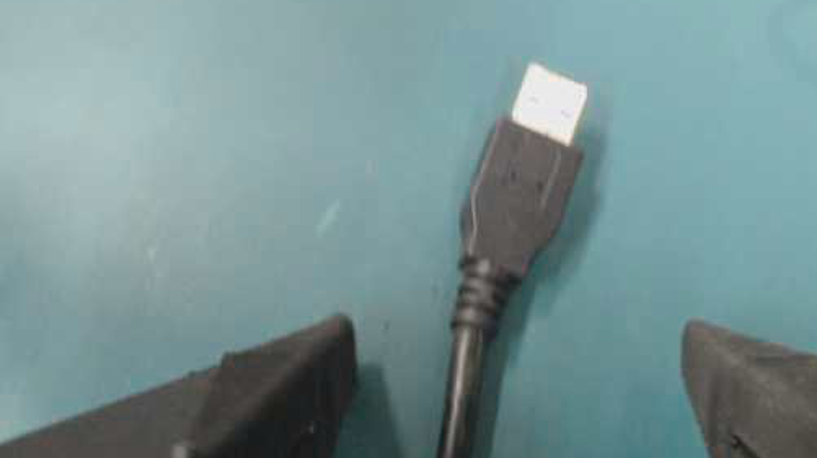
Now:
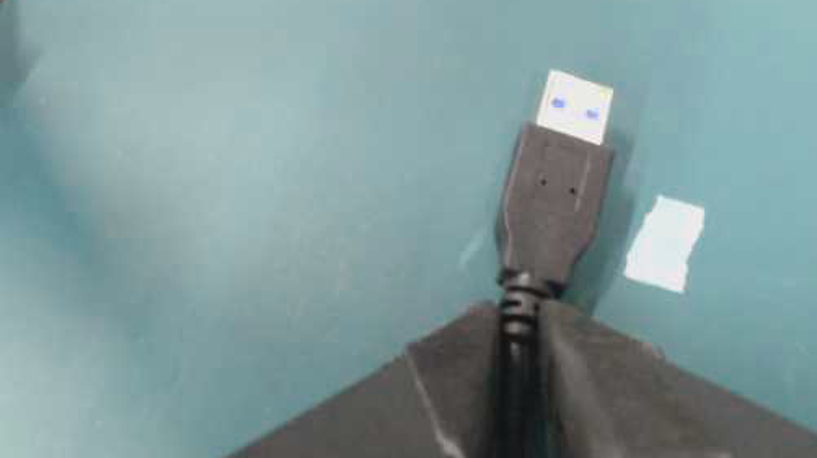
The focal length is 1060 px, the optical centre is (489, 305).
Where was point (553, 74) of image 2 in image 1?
moved
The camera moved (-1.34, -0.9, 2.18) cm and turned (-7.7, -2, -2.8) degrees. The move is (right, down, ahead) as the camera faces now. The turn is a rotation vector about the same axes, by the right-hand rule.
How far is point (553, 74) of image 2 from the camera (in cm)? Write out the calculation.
In image 1: it moved, so can't triangulate
Depth by eye ≈ 16.2 cm
